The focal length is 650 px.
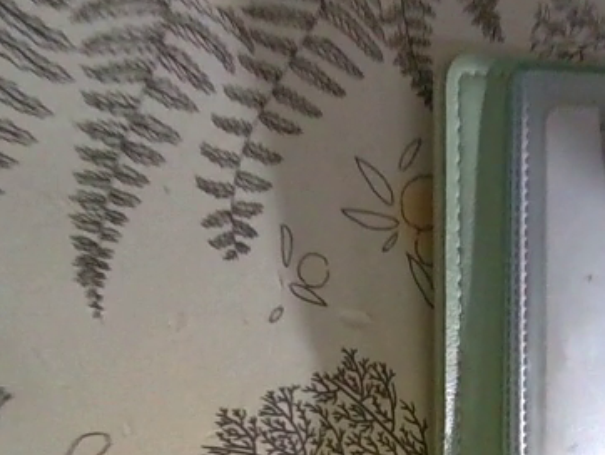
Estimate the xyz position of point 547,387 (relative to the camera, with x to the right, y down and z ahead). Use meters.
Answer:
(0.045, 0.029, 0.114)

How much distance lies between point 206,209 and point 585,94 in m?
0.070

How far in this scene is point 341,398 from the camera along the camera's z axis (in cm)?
11.4

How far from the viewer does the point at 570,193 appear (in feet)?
0.376

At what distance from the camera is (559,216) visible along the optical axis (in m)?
0.114

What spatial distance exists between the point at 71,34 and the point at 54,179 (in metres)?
0.022

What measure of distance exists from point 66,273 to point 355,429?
0.055m

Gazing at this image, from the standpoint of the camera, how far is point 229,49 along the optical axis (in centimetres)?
10.8

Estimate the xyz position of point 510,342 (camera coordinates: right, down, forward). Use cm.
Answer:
(3.7, 2.0, 11.2)

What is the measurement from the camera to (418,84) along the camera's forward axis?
118 millimetres

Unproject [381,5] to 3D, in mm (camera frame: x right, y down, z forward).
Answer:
(14, -39, 115)

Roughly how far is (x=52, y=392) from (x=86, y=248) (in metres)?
0.022

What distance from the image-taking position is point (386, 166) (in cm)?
11.6

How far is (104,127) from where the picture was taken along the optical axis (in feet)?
0.337

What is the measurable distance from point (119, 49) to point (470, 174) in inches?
2.36

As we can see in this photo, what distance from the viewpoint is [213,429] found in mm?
108

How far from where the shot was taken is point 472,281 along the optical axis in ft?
0.368
